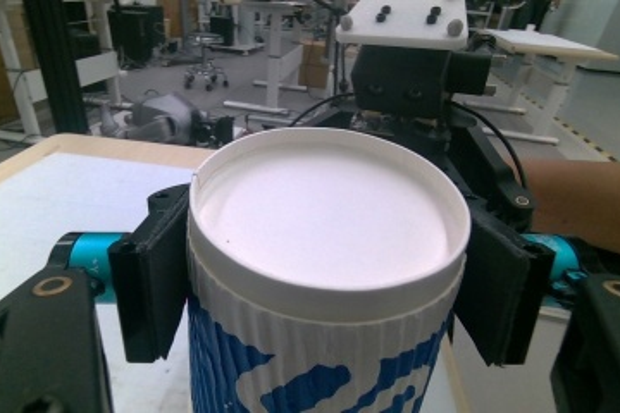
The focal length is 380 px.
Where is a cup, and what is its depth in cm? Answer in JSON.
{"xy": [329, 219], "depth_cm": 8.1}
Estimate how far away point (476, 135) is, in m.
0.175
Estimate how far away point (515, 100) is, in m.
3.214
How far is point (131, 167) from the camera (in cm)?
52.0
